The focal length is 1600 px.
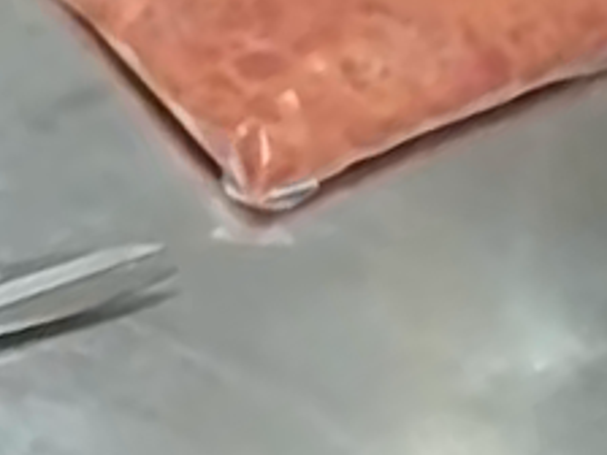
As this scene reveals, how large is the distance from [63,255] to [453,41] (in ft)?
0.607

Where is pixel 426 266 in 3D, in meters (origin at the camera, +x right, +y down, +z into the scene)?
(0.045, 0.014, 0.596)

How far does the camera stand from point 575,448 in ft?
1.739

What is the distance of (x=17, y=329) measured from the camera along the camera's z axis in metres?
0.529

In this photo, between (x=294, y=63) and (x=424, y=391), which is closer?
(x=424, y=391)

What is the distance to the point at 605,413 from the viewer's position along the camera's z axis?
546 millimetres

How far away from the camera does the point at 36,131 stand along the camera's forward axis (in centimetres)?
60.3

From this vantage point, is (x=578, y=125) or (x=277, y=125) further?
(x=578, y=125)

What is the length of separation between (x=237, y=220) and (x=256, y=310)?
0.047 meters

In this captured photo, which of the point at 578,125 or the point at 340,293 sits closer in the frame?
the point at 340,293

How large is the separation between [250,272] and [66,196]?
74 millimetres

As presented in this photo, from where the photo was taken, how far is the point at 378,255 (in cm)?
59.8

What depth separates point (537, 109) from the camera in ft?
2.195

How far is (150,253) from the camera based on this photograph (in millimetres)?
556

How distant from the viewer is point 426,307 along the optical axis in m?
0.578

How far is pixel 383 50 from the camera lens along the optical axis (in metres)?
0.628

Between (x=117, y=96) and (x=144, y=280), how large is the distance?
0.101m

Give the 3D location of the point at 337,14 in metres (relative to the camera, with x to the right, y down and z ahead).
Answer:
(0.013, -0.085, 0.635)

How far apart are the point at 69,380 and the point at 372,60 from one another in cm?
18.4

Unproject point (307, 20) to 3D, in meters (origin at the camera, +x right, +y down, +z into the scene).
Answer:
(0.002, -0.082, 0.629)

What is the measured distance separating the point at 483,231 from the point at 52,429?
0.635 feet
